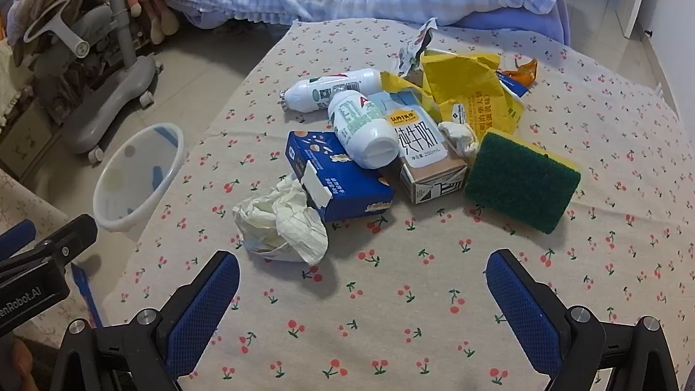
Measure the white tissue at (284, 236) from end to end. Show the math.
True span ≈ 5.8 cm
Opposite edges: (261, 195), (299, 261)
Span in the image = √((299 − 261)² + (261 − 195)²) = 76 px
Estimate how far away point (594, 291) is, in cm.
18.0
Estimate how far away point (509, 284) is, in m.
0.088
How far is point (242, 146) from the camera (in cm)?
31.0
